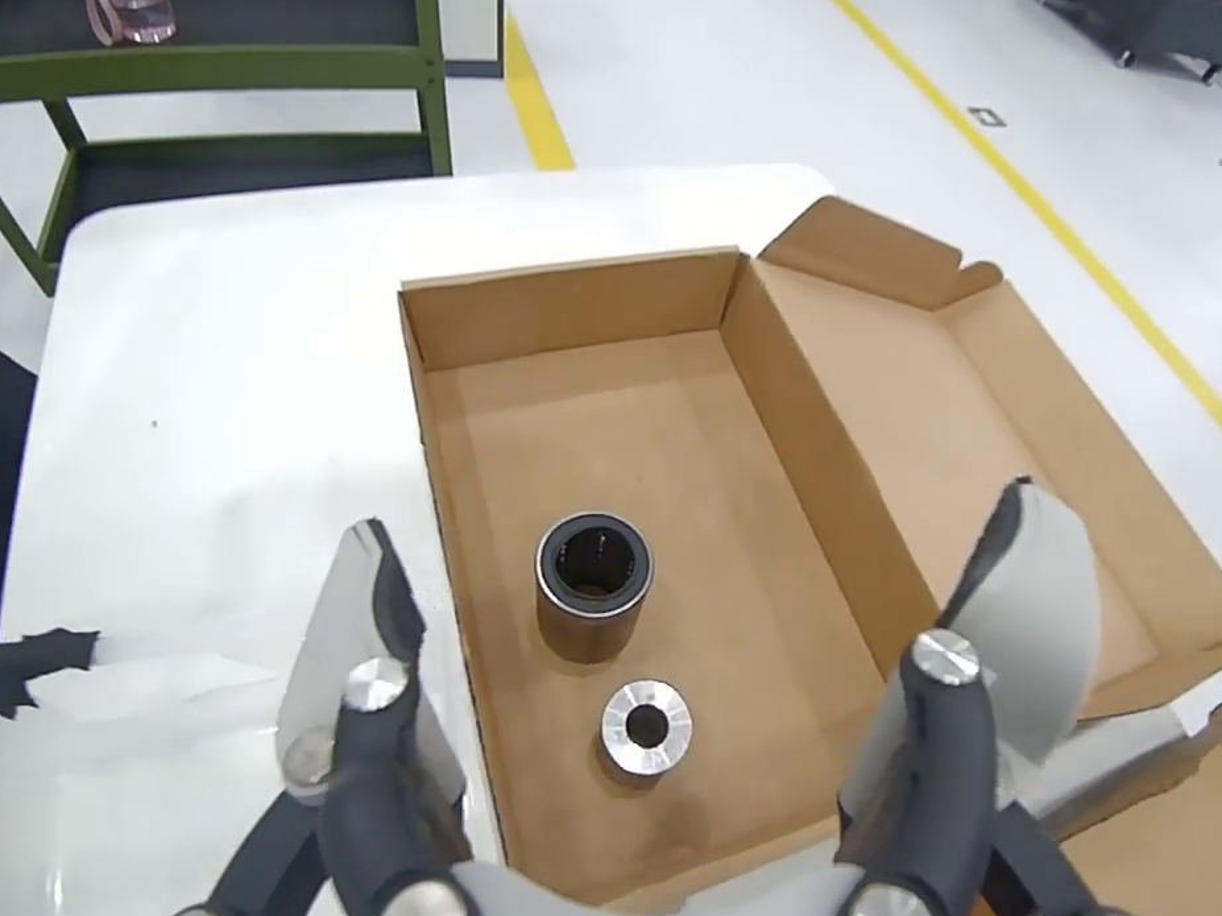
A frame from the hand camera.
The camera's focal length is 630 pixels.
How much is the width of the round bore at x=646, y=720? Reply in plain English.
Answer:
Just about 38 millimeters.
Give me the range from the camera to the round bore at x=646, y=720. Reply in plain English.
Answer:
It's roughly 267 millimeters from the lens.
